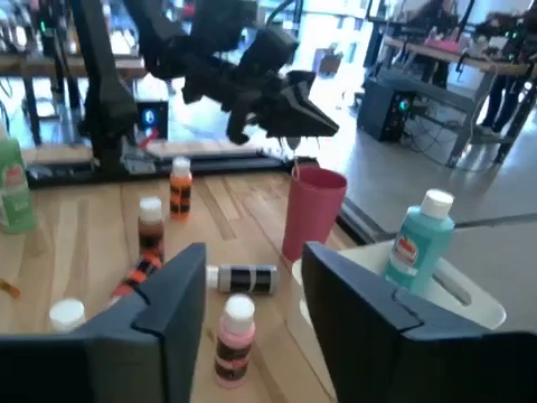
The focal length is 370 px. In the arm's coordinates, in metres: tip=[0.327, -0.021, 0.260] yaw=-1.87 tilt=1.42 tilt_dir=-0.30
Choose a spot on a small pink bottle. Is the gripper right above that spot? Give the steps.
Small pink bottle: pixel (235, 335)
Where the gripper would land: below the image
Error right in the image ≈ 0.004 m
Error up in the image ≈ 0.137 m
Image right, in the arm's axes = (cos(yaw), sin(yaw)) = (cos(-1.87), sin(-1.87)) = (-0.295, -0.956)
Image up, in the arm's axes = (-sin(yaw), cos(yaw)) = (0.956, -0.295)
Move = error right · image right + error up · image up = 0.004 · (-0.295, -0.956) + 0.137 · (0.956, -0.295) = (0.130, -0.044) m
Goal = tip + move = (0.327, -0.021) + (0.130, -0.044) = (0.457, -0.065) m
Length of the move = √(0.130² + (-0.044)²) = 0.137 m
Lined up (within 0.02 m)? 0.137 ≥ 0.02, so no
